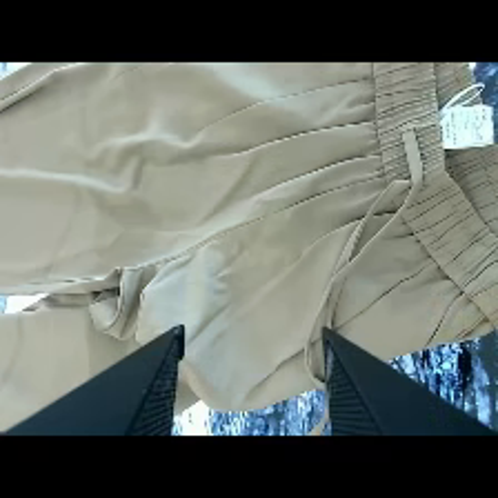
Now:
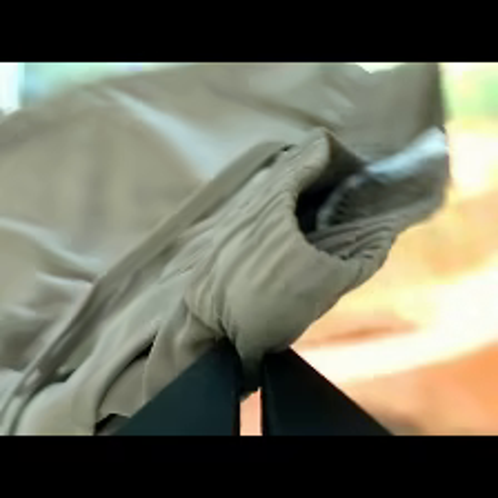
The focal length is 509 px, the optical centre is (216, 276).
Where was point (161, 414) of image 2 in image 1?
on the gripper
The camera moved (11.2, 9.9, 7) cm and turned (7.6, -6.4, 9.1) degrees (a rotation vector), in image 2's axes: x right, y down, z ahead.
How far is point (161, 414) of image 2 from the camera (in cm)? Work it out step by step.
Match in image 1: it moves with the camera, so can't triangulate
Depth: about 11.0 cm
